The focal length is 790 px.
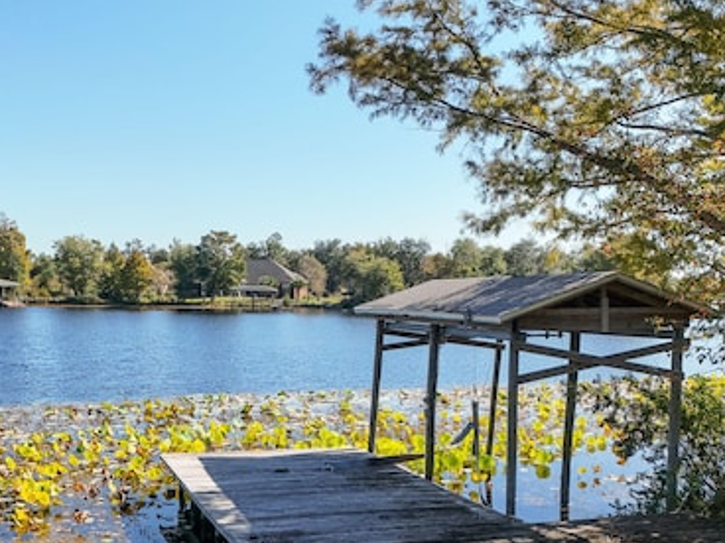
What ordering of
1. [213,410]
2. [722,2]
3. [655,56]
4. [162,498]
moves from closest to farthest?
[722,2] → [655,56] → [162,498] → [213,410]

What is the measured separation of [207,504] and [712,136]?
610cm

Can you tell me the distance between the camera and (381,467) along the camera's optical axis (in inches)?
407

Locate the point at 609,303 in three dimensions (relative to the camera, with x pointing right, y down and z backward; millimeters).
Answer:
(2626, 369, -8618)

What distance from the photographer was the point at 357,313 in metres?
11.6

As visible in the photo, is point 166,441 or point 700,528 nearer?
point 700,528

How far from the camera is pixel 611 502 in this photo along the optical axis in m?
11.3

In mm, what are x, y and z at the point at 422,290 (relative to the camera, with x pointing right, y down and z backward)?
(854, 292, -11509)

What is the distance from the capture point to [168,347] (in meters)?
38.2

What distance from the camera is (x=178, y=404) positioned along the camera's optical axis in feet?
60.5

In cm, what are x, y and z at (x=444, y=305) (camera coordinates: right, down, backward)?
(97, 43, -951)

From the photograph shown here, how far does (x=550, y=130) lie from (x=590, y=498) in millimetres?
6308

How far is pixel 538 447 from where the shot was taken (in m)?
14.6

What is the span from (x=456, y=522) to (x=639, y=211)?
11.2 feet

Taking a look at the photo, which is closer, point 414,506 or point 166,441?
point 414,506

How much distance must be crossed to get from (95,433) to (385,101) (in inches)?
364

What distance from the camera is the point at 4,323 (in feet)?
174

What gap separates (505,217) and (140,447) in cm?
787

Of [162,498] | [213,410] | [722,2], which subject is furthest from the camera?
[213,410]

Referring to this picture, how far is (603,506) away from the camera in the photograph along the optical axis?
11239mm

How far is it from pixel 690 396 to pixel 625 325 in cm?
184

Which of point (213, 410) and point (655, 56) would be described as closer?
point (655, 56)

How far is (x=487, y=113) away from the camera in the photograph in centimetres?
795
